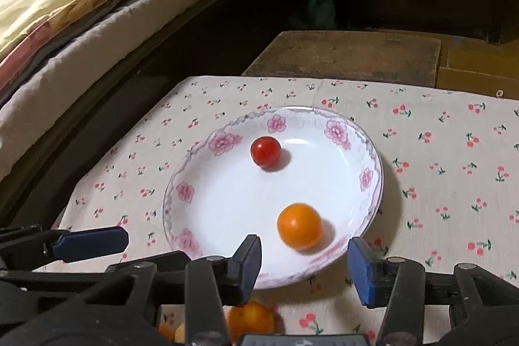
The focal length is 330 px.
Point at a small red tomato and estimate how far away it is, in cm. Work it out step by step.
Position in the image: (264, 150)
Endpoints: (250, 152), (281, 152)
Size in pixels = 281 - 250 = 31 px
Actual size ~ 2.8 cm
Depth = focal length * actual size / size in pixels = 330 * 2.8 / 31 = 29.8 cm
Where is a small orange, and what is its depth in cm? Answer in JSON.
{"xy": [250, 319], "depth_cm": 19.3}
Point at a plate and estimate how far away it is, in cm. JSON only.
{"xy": [218, 198], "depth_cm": 29.0}
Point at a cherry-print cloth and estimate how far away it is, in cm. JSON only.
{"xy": [515, 188], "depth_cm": 23.6}
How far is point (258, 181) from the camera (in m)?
0.30
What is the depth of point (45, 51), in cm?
29.8
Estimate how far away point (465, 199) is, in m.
0.24
